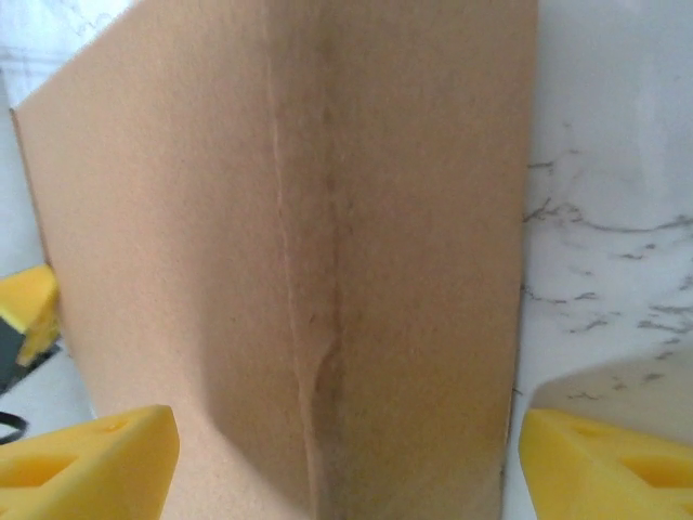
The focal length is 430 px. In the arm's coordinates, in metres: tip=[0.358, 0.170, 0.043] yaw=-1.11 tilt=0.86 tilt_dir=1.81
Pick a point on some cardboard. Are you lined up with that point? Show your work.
Cardboard: at (277, 184)
Spot straight below the gripper: (349, 428)
Gap right in the picture ≈ 0.007 m, ignoring height (the point only appears left of the landing spot because of the viewpoint)
Gap up in the picture ≈ 0.054 m
Picture right, in the arm's axes = (cos(yaw), sin(yaw)) = (cos(-1.11), sin(-1.11)) = (0.445, -0.896)
Picture up, in the arm's axes = (-sin(yaw), cos(yaw)) = (0.896, 0.445)
Move = gap right × picture right + gap up × picture up = 0.007 × (0.445, -0.896) + 0.054 × (0.896, 0.445) = (0.051, 0.018) m
New position = tip + move = (0.358, 0.170) + (0.051, 0.018) = (0.409, 0.188) m
Distance to move = √(0.051² + 0.018²) = 0.054 m
Lined up (within 0.02 m)? 0.054 ≥ 0.02, so no
